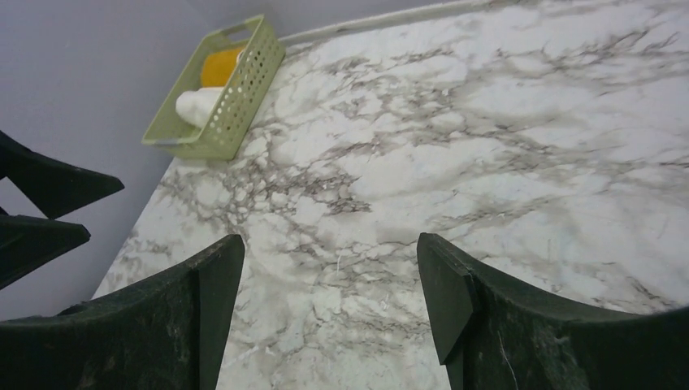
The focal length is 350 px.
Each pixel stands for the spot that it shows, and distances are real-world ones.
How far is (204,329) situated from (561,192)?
339 mm

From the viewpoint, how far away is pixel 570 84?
37.7 centimetres

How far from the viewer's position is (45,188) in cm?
31.7

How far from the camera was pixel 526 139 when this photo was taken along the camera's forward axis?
37.5 centimetres

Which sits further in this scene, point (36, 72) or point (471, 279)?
point (36, 72)

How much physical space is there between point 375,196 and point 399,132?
9.7 centimetres

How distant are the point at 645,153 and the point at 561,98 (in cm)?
10.0

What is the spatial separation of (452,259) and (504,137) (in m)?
0.324

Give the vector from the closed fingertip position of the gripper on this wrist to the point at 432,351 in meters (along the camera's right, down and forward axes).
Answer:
(0.087, 0.126, 0.179)

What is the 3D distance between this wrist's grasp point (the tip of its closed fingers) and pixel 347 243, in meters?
0.287

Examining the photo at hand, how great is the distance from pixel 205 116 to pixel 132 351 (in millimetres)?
677

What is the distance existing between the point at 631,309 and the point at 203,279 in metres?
0.315

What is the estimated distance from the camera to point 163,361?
8.2 centimetres

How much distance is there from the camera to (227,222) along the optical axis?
576 millimetres

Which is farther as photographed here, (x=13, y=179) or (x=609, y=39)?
(x=609, y=39)

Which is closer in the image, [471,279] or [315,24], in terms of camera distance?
[471,279]

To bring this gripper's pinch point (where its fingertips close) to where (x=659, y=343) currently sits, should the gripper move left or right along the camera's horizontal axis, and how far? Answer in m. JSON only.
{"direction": "right", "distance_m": 0.043}

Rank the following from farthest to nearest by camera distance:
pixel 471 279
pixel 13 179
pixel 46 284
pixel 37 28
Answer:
1. pixel 46 284
2. pixel 37 28
3. pixel 13 179
4. pixel 471 279

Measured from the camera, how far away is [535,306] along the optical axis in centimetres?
7.2

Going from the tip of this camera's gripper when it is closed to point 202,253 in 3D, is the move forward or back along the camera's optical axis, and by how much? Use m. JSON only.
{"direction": "back", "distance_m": 0.032}

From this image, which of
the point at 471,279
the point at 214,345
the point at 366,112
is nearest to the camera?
the point at 471,279

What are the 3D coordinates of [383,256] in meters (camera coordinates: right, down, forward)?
(0.042, 0.067, 0.400)

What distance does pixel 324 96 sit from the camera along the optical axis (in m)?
0.596

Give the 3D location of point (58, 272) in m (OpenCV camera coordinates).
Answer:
(-0.563, 0.146, 0.678)

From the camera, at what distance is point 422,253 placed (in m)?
0.143

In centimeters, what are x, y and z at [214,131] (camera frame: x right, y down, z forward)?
(-23.1, -11.6, 61.4)

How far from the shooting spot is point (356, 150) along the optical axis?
19.61 inches
